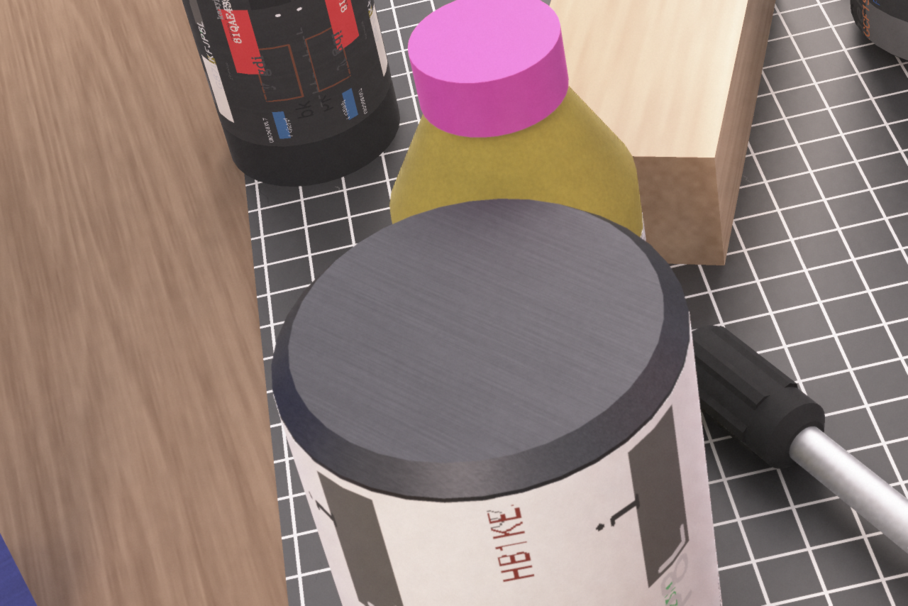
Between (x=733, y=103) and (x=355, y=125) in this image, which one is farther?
(x=355, y=125)

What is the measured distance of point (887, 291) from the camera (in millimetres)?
467

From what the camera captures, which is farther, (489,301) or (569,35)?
(569,35)

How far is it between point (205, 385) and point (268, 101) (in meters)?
0.086

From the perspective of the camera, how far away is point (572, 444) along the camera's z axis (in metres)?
0.298

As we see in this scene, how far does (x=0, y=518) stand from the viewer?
0.462 metres

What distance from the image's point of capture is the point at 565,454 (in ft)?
0.978

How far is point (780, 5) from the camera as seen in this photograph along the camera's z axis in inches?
22.29

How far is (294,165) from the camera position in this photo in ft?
1.754

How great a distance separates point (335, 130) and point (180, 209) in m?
0.053

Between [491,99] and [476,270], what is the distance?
3.8 centimetres

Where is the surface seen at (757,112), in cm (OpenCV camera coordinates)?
(8.7, -5.4, 52.9)

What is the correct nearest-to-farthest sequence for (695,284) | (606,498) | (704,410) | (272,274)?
(606,498), (704,410), (695,284), (272,274)

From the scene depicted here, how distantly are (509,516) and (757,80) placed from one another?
266 millimetres

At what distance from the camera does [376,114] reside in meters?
0.537

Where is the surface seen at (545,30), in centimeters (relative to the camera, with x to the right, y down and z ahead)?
(1.8, -5.2, 35.7)

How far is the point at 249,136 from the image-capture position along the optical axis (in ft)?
1.747
